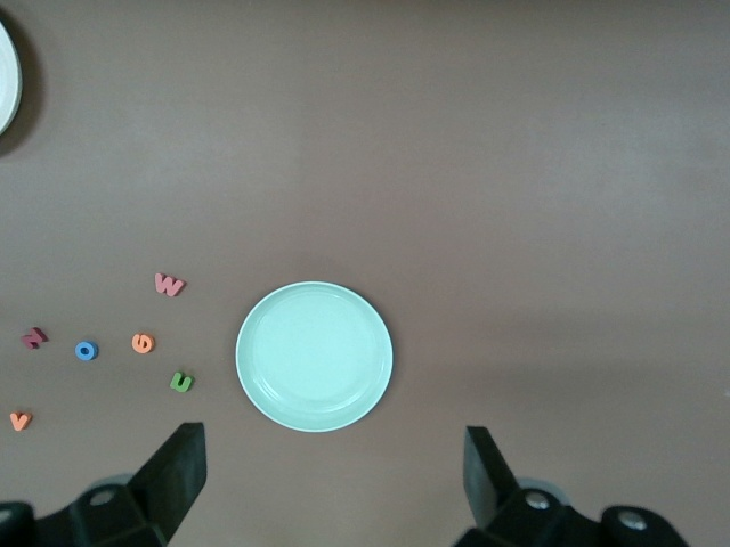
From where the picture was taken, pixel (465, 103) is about 54.1 cm away.
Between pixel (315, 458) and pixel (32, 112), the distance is 57.5 cm.
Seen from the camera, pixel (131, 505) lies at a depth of 10.7 cm.
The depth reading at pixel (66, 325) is 58.1 cm.
